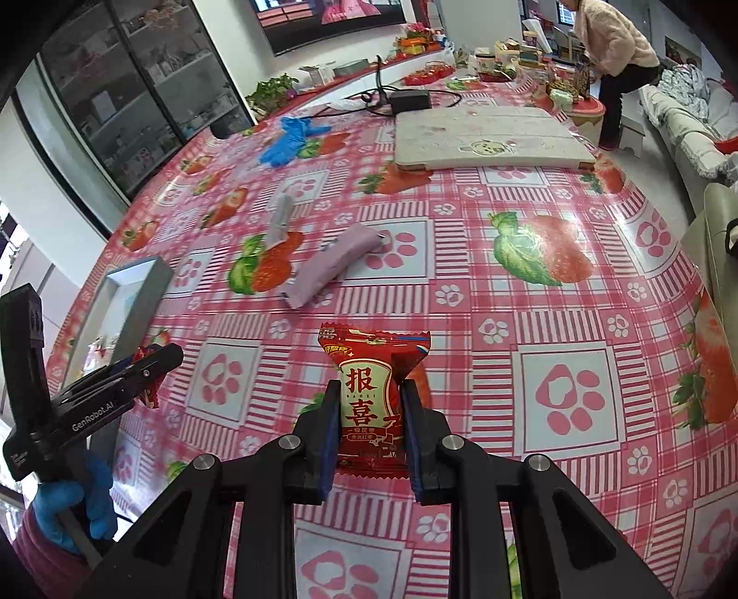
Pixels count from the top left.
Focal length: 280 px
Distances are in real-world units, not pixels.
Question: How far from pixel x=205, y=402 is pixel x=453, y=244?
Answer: The distance from pixel x=453, y=244 to pixel x=205, y=402 is 23.1 cm.

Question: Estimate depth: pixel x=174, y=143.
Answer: The camera sees pixel x=174, y=143 at a depth of 109.0 cm.

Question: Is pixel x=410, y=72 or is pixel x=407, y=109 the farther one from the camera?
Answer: Out of pixel x=410, y=72 and pixel x=407, y=109, the one further from the camera is pixel x=410, y=72.

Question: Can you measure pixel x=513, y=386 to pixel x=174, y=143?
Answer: distance from pixel x=513, y=386 to pixel x=174, y=143 is roughly 182.3 cm

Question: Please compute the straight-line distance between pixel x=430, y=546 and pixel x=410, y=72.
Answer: Measured point to point, pixel x=430, y=546 and pixel x=410, y=72 are 321.3 cm apart.

